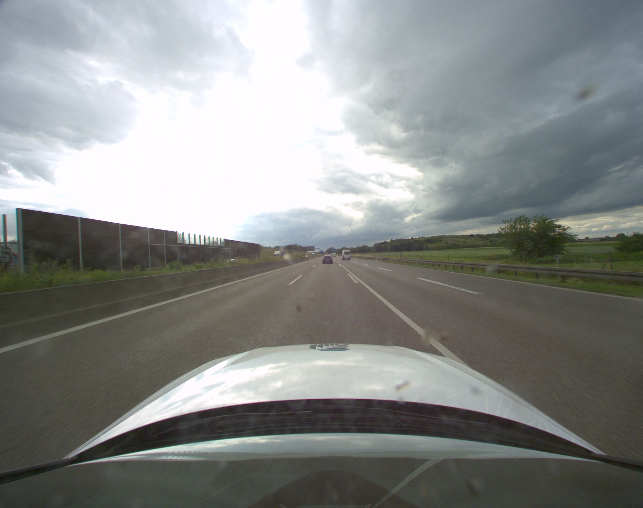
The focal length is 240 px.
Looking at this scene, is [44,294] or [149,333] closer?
[149,333]

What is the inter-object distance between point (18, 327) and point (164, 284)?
15.0 feet

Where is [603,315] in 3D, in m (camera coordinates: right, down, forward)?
(6.27, 1.40, 5.44)

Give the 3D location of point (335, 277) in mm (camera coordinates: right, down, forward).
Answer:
(622, 1662, 16514)

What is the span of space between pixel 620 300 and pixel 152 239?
4688 centimetres

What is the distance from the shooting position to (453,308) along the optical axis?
21.7 feet

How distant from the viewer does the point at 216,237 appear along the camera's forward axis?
59.3 m

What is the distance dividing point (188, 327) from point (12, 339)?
3.28 m

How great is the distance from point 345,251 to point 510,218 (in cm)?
3375

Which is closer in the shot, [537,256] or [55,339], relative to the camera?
[55,339]

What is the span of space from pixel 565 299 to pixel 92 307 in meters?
13.6

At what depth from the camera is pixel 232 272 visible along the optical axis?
52.8ft

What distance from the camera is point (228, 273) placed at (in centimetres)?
1539

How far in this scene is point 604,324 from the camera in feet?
16.0

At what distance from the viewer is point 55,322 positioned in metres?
5.58

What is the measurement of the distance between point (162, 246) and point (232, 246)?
2849cm

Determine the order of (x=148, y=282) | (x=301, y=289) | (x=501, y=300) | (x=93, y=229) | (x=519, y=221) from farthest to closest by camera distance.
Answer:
1. (x=519, y=221)
2. (x=93, y=229)
3. (x=301, y=289)
4. (x=148, y=282)
5. (x=501, y=300)

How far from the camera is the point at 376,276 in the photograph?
53.9ft

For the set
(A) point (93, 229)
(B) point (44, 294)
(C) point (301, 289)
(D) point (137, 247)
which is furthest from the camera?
(D) point (137, 247)

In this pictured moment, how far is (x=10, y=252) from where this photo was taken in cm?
2357

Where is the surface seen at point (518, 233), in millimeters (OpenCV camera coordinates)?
(33791, -3283, 42326)

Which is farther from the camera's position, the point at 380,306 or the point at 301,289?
the point at 301,289

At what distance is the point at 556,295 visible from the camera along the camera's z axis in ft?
26.1
